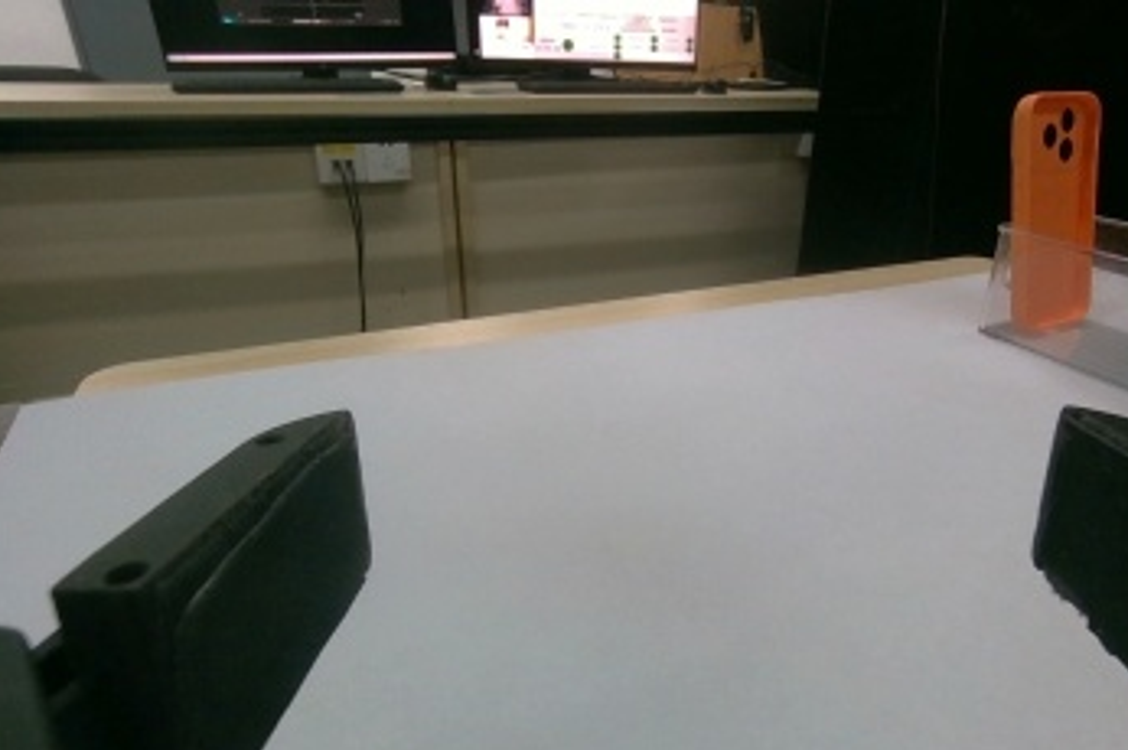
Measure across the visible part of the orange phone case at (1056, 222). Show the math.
Real size ≈ 15.2 cm
Edges: (1056, 92), (1056, 327)
Apparent size = 327 - 92 = 235 px
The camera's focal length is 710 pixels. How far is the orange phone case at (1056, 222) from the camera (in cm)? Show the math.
Depth = focal length × real size / apparent size = 710 × 15.2 / 235 = 45.9 cm
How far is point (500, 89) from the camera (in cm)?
160.8
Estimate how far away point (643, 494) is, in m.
0.304
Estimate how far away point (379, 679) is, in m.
0.213
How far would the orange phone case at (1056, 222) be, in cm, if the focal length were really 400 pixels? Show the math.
Depth = focal length × real size / apparent size = 400 × 15.2 / 235 = 25.9 cm
